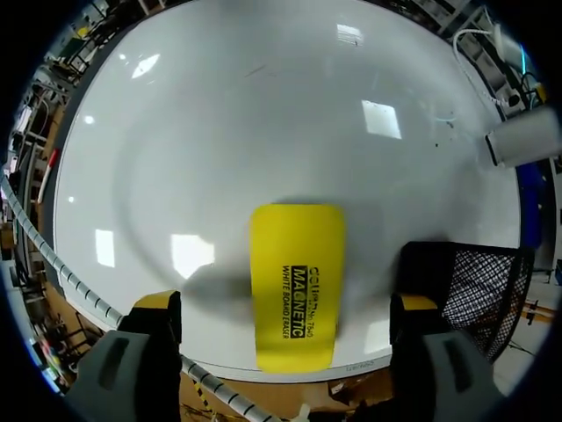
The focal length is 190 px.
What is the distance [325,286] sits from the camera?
9.2cm

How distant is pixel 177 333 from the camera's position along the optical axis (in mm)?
60

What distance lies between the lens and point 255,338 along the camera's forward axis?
91 millimetres

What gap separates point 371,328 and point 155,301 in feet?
0.490

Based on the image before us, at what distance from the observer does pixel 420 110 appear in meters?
0.129

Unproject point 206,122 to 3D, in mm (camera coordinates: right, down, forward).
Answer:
(-61, -71, 121)

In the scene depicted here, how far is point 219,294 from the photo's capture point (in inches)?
4.55

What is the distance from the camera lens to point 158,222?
116 mm

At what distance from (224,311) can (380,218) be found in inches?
5.17

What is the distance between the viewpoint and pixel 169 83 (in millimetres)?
122

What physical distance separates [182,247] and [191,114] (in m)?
0.105

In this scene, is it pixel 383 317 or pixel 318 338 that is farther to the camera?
pixel 383 317

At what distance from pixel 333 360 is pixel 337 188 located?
0.455 ft

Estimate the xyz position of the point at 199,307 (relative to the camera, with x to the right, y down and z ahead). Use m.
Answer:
(-0.064, 0.068, 0.114)

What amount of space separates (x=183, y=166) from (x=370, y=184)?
137 mm

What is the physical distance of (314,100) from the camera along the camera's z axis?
0.410ft

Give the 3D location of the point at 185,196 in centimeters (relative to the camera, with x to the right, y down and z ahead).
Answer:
(-7.1, -1.3, 11.8)

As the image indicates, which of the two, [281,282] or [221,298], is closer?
[281,282]

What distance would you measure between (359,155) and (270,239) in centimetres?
8.9

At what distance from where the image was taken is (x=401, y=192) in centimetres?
12.4

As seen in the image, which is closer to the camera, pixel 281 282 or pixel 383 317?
pixel 281 282
